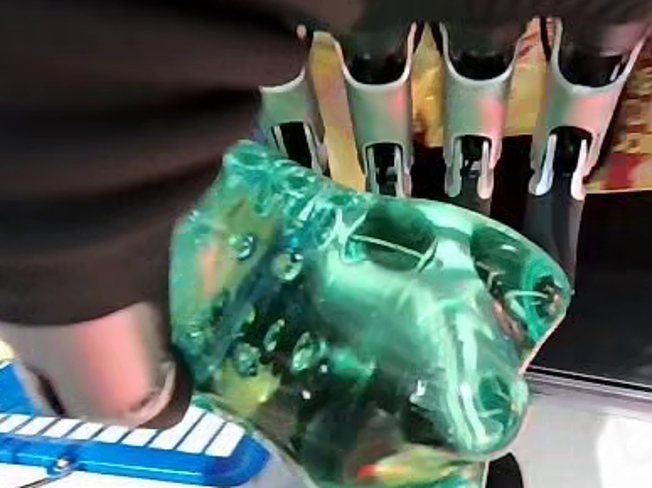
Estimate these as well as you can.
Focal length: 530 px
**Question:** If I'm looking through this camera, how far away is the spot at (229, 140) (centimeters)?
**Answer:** 6.8 cm

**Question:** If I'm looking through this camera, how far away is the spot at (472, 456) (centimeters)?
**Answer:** 9.2 cm

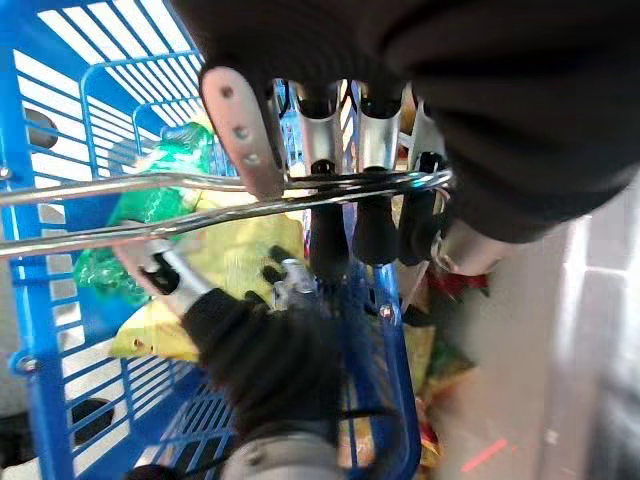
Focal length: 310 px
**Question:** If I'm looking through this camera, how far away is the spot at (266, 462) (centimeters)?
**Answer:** 15.1 cm

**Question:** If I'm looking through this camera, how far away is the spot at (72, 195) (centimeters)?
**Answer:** 11.9 cm

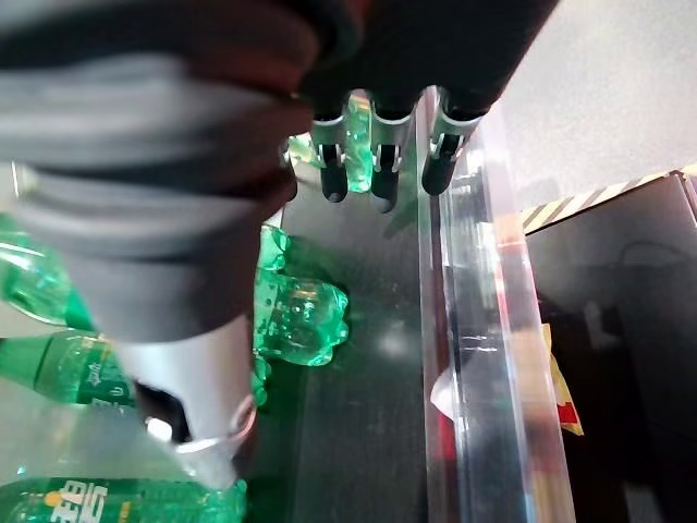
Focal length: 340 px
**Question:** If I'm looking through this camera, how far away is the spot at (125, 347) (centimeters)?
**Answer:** 6.4 cm

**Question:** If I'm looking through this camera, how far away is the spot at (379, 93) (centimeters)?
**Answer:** 9.4 cm

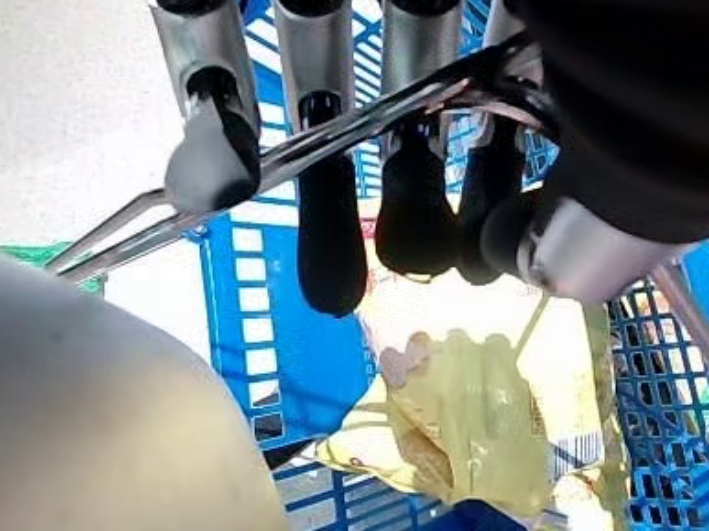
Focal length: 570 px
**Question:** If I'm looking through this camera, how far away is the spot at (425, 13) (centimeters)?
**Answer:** 12.0 cm

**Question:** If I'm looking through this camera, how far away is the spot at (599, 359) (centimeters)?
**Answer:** 30.2 cm

